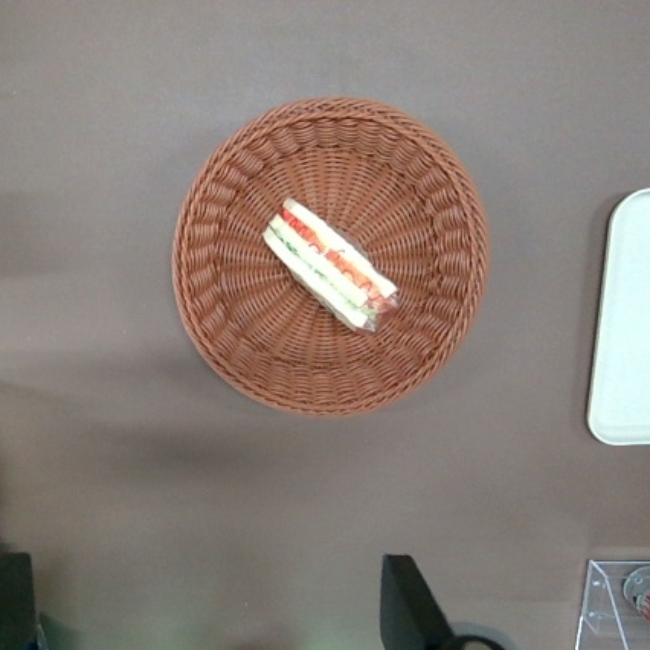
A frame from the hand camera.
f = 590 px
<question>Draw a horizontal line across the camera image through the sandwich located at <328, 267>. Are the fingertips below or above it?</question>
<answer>below</answer>
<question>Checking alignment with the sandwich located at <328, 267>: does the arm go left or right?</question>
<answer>right</answer>
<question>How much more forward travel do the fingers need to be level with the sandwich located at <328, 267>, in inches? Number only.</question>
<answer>14.4</answer>
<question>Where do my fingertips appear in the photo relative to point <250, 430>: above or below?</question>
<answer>below</answer>
